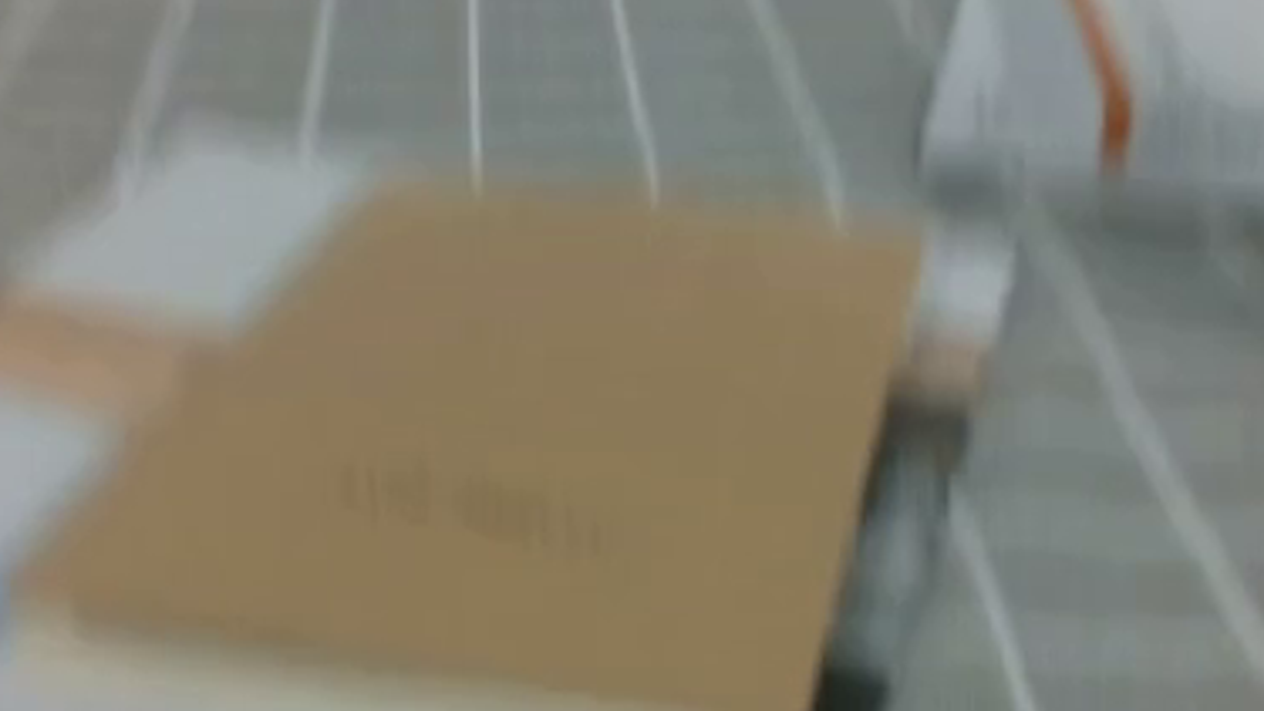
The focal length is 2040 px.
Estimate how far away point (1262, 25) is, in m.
0.610
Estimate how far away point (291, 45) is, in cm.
64.1
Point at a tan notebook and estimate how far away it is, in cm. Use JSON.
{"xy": [510, 456], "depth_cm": 40.8}
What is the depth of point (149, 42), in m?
0.645
